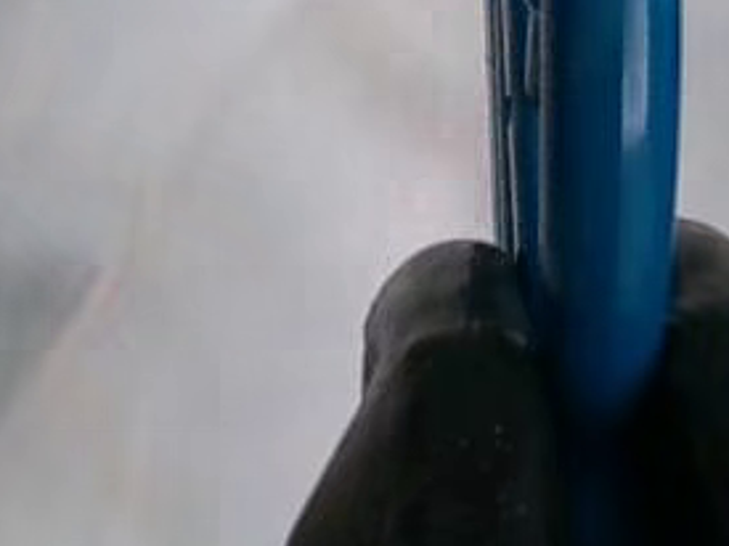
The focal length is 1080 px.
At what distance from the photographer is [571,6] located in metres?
0.07

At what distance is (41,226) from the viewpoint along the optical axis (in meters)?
0.70

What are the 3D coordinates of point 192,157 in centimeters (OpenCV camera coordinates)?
(-11.8, -7.9, 74.2)

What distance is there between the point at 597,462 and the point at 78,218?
676 millimetres

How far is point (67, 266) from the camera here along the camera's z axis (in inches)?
27.40

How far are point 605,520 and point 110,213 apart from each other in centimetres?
67.8

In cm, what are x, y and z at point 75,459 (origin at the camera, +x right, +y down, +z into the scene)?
(-17.7, 11.5, 65.8)

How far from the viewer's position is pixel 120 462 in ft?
2.18

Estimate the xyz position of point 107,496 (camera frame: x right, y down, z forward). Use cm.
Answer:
(-15.7, 13.7, 65.5)

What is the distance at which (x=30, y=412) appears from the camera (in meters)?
0.66

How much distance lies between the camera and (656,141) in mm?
70

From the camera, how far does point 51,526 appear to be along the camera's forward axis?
25.35 inches

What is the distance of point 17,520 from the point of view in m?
0.64

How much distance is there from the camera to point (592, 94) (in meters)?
0.07

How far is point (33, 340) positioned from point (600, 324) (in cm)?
64.7
